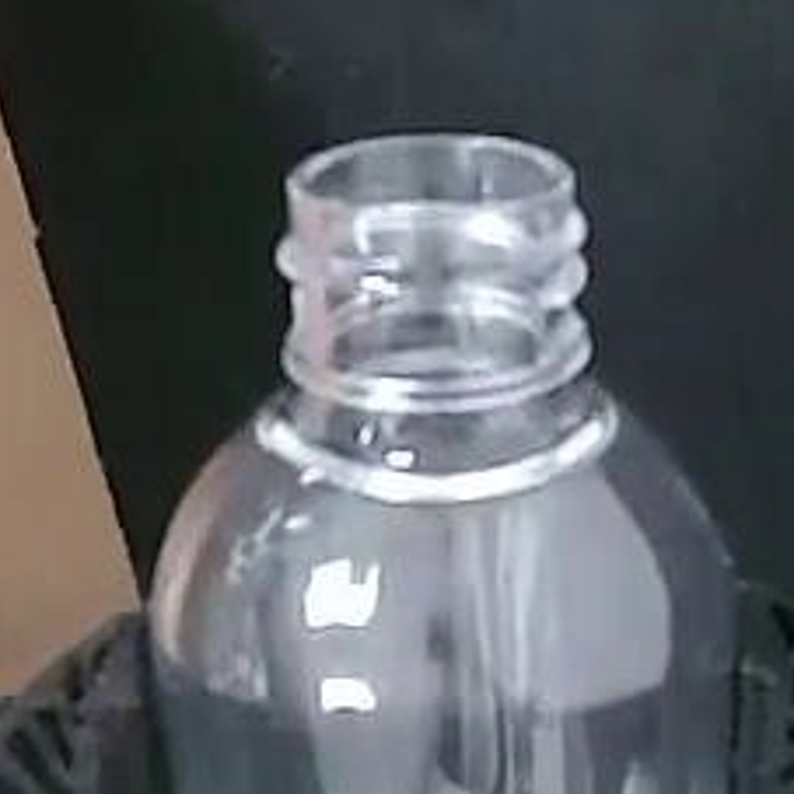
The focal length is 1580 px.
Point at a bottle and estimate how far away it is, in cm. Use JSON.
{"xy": [442, 596], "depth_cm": 10.9}
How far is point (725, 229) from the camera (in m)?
0.17
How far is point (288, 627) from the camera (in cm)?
11.1
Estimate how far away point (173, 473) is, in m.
0.18
